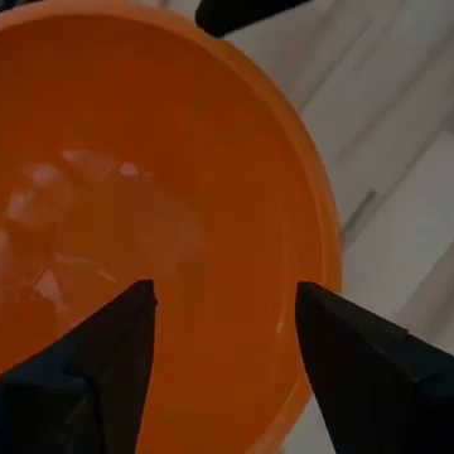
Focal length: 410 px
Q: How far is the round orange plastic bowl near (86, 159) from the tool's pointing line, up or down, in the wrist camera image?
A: 0.6 inches up
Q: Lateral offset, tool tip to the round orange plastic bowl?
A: 2.9 inches left
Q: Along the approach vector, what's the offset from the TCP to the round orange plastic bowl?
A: roughly 5.2 inches
